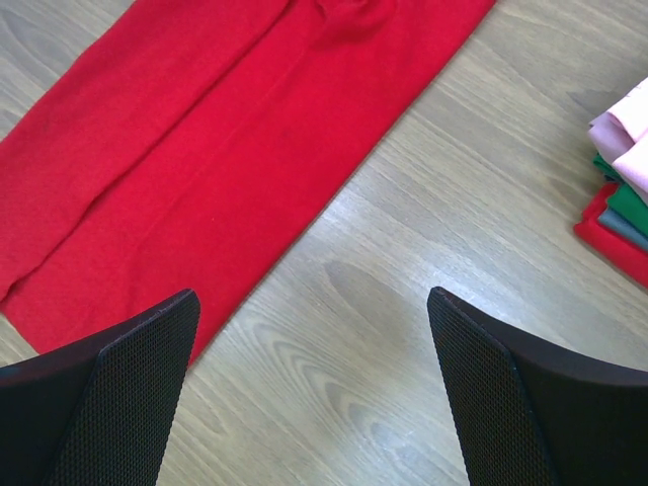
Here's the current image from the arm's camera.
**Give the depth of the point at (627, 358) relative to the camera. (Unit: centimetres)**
around 25.5 centimetres

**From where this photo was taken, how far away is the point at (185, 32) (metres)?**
around 0.320 metres

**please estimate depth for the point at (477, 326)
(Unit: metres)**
around 0.103 metres

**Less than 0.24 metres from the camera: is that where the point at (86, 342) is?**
yes

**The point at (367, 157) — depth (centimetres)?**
around 29.4 centimetres

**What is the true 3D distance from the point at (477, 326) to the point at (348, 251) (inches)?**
around 7.4 inches

